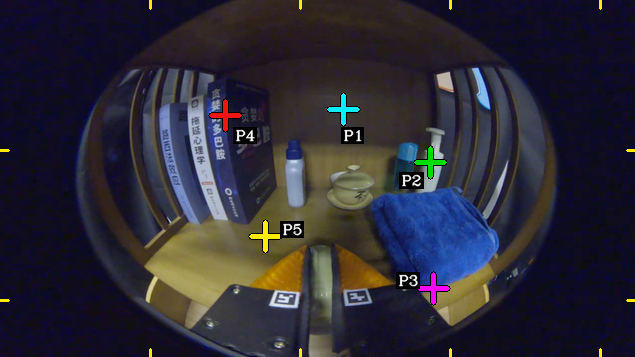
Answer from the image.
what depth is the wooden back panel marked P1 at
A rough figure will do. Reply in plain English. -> Approximately 32 cm.
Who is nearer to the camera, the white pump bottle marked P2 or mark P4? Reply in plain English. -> That's mark P4.
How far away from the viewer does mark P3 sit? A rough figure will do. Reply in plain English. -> Roughly 9 cm.
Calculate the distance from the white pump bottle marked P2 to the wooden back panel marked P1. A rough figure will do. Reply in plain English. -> ~22 cm
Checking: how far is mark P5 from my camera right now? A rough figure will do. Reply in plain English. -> It's roughly 23 cm from the lens.
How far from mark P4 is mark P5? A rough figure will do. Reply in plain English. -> 21 cm
